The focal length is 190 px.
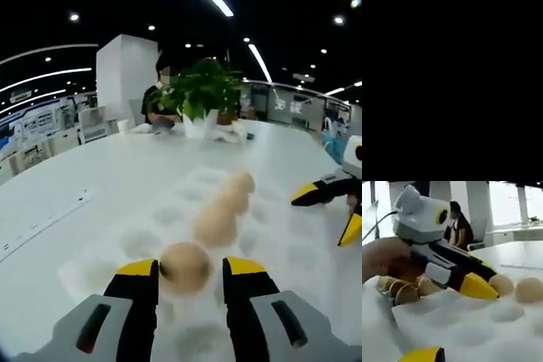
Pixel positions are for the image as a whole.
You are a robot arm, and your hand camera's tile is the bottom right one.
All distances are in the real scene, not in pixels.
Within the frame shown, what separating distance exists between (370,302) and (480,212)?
4500mm

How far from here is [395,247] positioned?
0.889ft

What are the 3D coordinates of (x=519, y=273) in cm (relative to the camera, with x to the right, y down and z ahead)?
(17.1, 0.6, 45.2)

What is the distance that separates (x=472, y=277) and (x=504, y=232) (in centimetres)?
336.3

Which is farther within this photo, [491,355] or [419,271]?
[419,271]

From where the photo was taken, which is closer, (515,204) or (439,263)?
(439,263)

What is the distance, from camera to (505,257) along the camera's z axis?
0.725 metres

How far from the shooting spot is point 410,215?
25.9 centimetres

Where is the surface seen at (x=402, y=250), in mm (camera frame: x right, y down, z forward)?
(-75, -29, 269)

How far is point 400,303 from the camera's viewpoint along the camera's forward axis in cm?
29.3

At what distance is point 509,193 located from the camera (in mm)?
5220

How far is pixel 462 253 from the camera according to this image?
0.305 metres

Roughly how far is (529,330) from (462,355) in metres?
0.066

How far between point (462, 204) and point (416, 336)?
181.42 inches

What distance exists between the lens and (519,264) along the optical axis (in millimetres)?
555

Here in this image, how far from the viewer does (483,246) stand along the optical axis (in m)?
2.464

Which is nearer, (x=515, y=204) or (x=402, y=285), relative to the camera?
(x=402, y=285)

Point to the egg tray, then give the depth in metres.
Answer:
(529, 352), 0.127 metres
